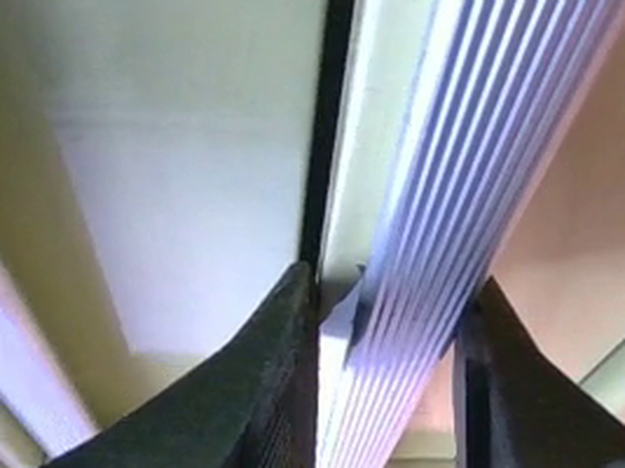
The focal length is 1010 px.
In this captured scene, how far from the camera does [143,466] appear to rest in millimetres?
80

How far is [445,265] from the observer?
0.117 metres

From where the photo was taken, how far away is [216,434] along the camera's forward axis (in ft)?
0.290

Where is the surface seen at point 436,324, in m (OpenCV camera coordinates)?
(0.016, 0.012, 0.131)

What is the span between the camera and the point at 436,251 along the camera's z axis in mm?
114

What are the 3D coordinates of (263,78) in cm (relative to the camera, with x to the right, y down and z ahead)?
(-0.6, -1.9, 12.6)

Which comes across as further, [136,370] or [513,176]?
[136,370]

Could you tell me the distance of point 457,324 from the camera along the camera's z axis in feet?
0.423

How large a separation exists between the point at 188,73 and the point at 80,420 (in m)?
0.124

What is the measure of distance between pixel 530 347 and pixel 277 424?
0.032 m

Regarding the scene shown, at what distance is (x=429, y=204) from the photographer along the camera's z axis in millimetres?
107

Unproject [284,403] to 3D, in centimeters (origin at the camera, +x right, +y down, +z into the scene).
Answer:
(-0.2, 1.6, 9.8)

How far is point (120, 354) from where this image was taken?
20.9 centimetres

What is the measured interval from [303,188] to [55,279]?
0.166 feet

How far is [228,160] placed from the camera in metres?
0.143

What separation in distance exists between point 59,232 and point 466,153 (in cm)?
8.3

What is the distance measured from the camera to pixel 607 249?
6.37 inches

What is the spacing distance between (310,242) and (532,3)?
8.5 centimetres

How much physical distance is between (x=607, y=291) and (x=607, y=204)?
1.29 inches
